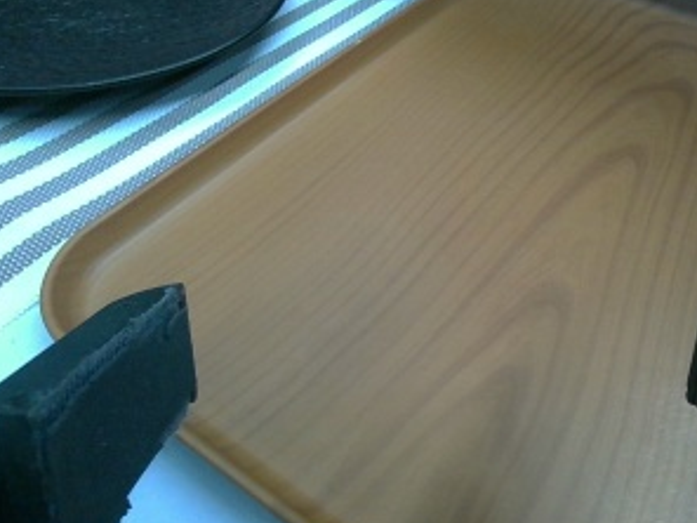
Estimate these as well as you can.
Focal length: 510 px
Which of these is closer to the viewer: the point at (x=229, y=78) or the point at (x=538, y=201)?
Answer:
the point at (x=538, y=201)
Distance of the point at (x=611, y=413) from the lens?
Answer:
about 0.148 m
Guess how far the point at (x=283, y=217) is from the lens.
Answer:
about 0.200 m
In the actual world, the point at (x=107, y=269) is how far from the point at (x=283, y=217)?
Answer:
about 0.063 m
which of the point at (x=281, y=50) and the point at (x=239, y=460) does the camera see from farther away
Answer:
the point at (x=281, y=50)
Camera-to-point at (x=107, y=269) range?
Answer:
about 0.183 m
